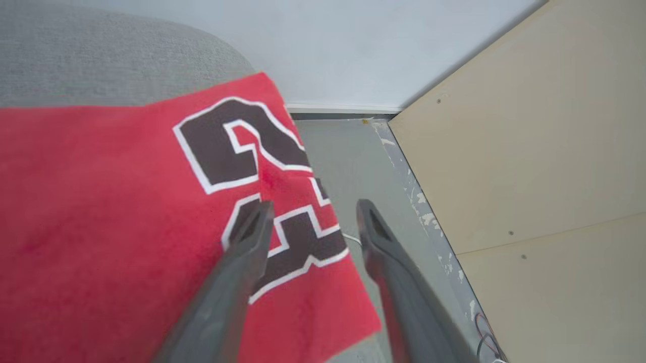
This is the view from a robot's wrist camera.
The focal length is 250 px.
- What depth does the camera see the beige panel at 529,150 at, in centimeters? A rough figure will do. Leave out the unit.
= 53
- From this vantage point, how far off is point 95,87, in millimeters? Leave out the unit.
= 150
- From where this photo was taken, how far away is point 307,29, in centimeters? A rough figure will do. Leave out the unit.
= 42
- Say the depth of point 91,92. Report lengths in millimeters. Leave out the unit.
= 147
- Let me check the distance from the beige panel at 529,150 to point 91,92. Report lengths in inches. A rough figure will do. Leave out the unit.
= 28
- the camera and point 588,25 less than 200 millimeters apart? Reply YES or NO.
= NO.
